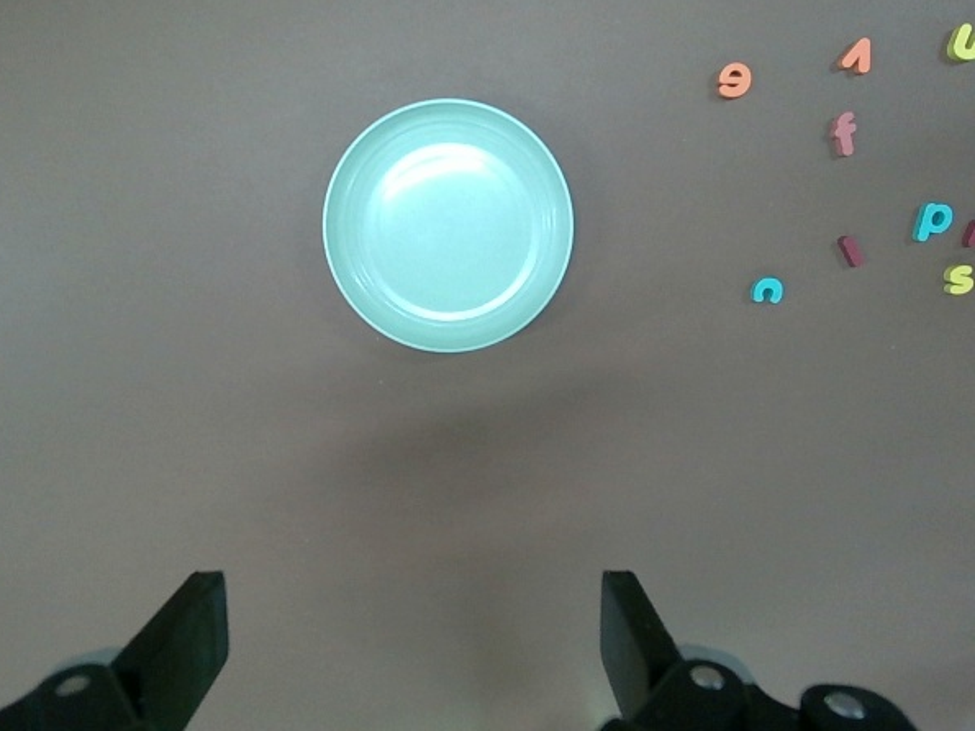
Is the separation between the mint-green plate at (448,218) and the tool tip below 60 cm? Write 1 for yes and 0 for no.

1

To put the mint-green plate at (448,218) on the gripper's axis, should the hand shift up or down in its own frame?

up

